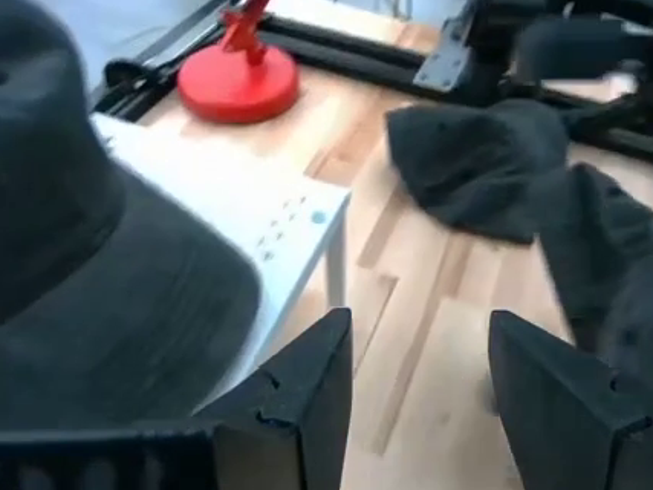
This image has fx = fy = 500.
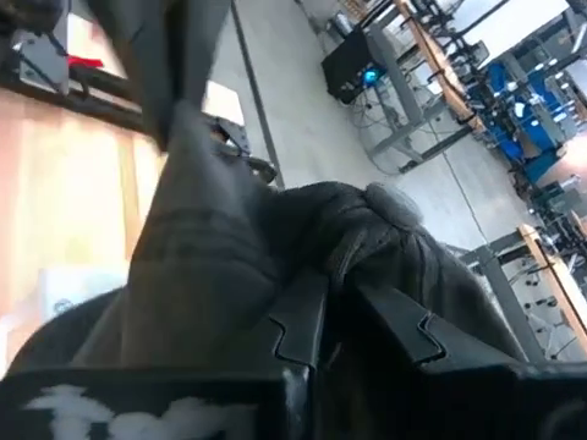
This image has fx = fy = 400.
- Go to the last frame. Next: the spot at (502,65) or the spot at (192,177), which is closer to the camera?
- The spot at (192,177)
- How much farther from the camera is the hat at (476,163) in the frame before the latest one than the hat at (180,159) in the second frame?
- 38.6 cm
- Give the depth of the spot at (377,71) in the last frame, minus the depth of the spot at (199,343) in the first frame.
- 325.6 cm
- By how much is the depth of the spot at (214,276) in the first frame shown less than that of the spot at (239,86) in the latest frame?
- 225.7 cm
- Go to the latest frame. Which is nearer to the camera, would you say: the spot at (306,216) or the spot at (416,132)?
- The spot at (306,216)
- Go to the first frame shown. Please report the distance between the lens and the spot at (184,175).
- 32.7 cm
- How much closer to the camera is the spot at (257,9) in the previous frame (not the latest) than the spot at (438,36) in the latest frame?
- 305.4 cm
